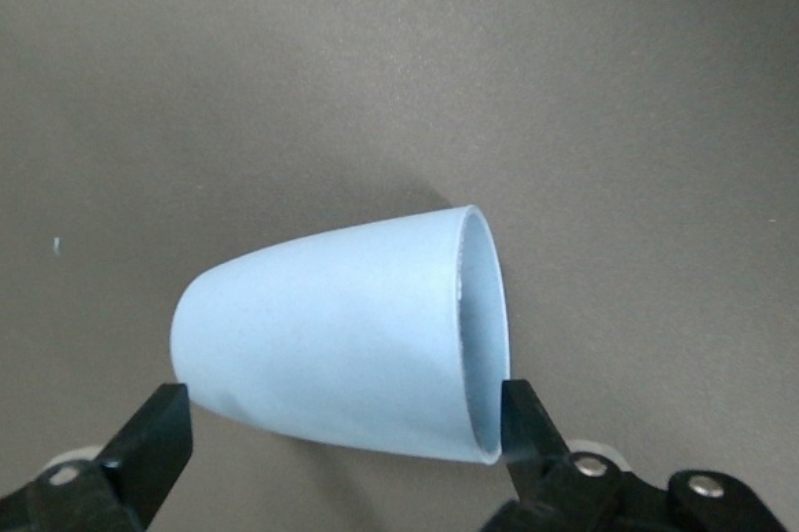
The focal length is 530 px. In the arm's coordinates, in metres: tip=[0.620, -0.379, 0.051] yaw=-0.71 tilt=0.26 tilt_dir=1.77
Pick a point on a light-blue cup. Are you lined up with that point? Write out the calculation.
Light-blue cup: pixel (336, 340)
Going straight down, the gripper lands at: (347, 416)
Offset right in the picture ~ 0.002 m
Offset up in the picture ~ 0.027 m
Picture right, in the arm's axes = (cos(yaw), sin(yaw)) = (cos(-0.71), sin(-0.71)) = (0.758, -0.652)
Picture up, in the arm's axes = (-sin(yaw), cos(yaw)) = (0.652, 0.758)
Move = offset right * picture right + offset up * picture up = 0.002 * (0.758, -0.652) + 0.027 * (0.652, 0.758) = (0.019, 0.019) m
Target = tip + move = (0.620, -0.379) + (0.019, 0.019) = (0.639, -0.360) m
Length of the move = sqrt(0.019**2 + 0.019**2) = 0.027 m
Lined up (within 0.02 m)? 0.027 >= 0.02, so no
